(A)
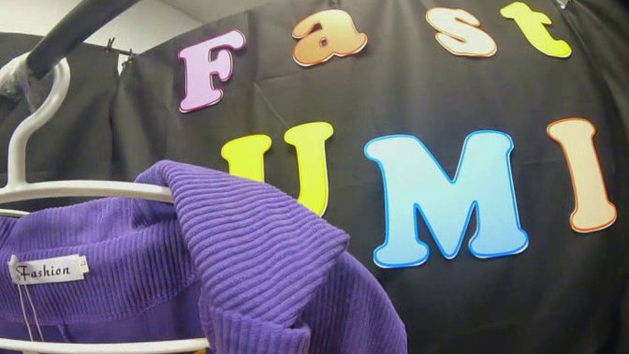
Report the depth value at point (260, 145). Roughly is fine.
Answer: 78 centimetres or so.
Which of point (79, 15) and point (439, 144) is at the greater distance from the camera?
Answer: Point (439, 144) is the more distant one.
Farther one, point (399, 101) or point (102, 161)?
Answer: Point (102, 161) lies farther out.
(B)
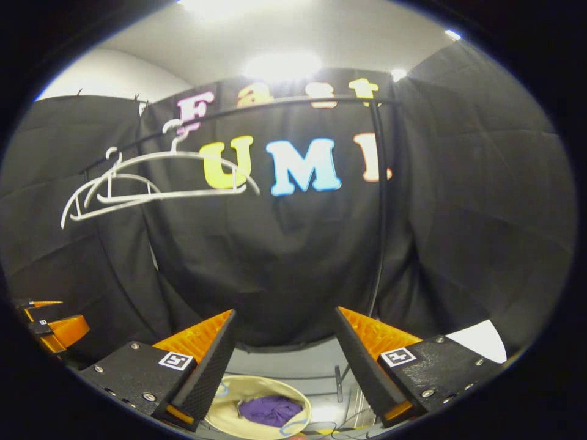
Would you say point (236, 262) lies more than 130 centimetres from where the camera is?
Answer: No
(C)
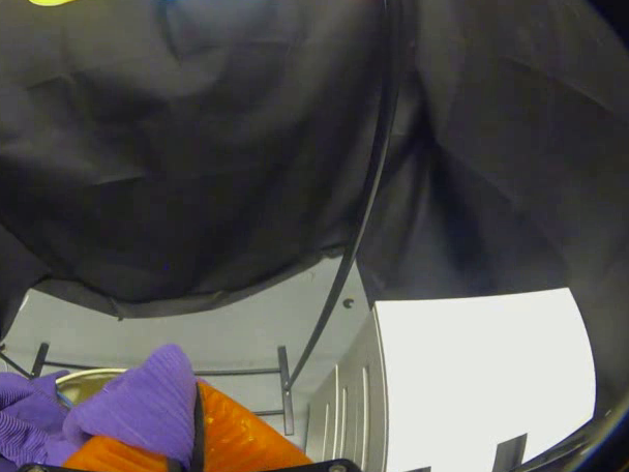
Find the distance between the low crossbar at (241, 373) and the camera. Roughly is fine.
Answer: I'd say 99 centimetres.
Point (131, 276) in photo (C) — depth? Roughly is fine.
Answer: It's roughly 98 centimetres from the lens.
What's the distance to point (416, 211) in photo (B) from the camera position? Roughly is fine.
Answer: It's roughly 88 centimetres from the lens.
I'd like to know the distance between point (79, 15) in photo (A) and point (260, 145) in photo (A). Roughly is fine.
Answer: It comes to 71 centimetres.
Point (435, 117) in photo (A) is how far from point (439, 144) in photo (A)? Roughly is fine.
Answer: They're about 8 centimetres apart.
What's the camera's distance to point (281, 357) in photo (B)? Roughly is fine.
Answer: 101 centimetres, roughly.
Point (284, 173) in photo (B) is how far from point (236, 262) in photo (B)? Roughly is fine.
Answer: ~58 centimetres
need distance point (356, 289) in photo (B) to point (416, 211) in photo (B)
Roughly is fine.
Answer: Somewhere around 59 centimetres.
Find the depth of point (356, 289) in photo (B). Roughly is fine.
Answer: That's 102 centimetres.
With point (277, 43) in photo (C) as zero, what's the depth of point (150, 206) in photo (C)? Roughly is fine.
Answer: It's 15 centimetres farther away.
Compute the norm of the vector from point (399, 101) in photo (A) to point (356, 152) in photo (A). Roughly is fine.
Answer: It's about 18 centimetres.
